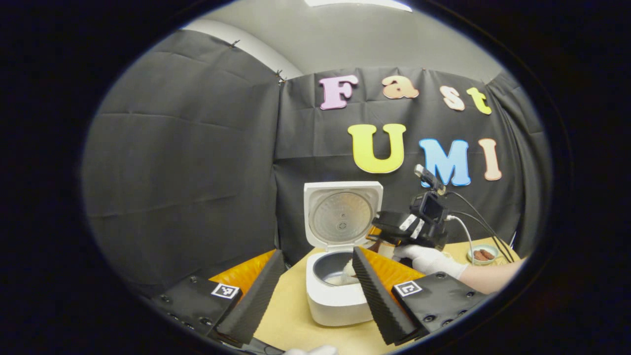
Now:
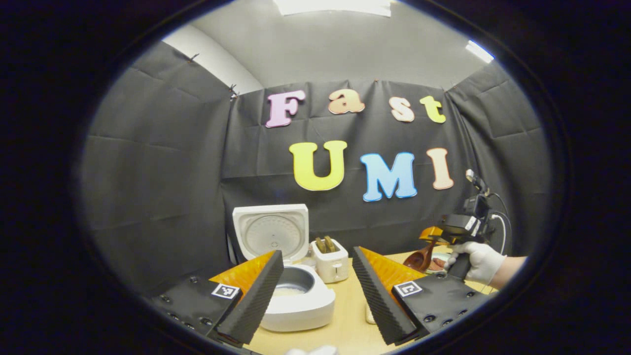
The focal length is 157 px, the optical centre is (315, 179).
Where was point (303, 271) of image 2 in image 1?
hidden
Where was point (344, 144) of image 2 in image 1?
[403, 127]
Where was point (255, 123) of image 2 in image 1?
[309, 105]
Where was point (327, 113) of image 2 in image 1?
[382, 97]
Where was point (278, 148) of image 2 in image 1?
[335, 130]
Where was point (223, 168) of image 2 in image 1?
[277, 149]
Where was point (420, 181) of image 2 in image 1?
[474, 170]
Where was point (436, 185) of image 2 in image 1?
[487, 176]
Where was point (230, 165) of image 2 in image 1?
[284, 146]
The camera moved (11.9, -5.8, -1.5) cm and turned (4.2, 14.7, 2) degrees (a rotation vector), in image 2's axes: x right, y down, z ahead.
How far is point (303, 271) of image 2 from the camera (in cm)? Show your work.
Same point in image 1: hidden, so can't triangulate
Estimated depth ≈ 49.0 cm
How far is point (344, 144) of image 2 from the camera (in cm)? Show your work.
Same point in image 1: (403, 127)
Lens distortion: too large to triangulate
Estimated depth ≈ 96.1 cm
